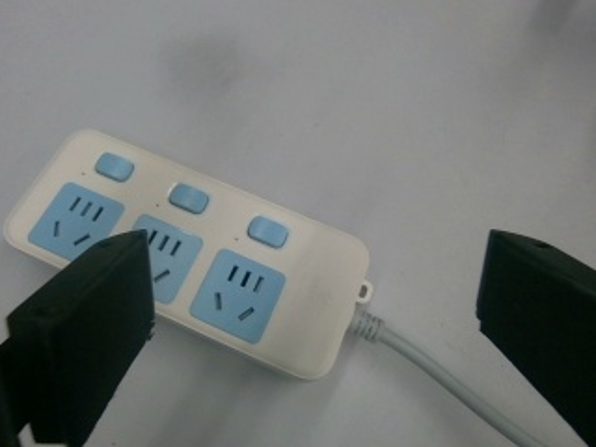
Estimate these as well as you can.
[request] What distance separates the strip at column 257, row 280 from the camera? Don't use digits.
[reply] nineteen centimetres
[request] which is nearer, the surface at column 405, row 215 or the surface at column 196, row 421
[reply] the surface at column 196, row 421
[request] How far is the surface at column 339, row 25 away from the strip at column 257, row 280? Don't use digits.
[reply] twenty centimetres
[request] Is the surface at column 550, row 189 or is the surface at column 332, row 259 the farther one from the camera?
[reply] the surface at column 550, row 189
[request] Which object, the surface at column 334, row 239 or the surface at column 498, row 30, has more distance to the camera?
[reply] the surface at column 498, row 30
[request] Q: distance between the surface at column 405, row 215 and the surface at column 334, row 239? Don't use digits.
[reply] six centimetres
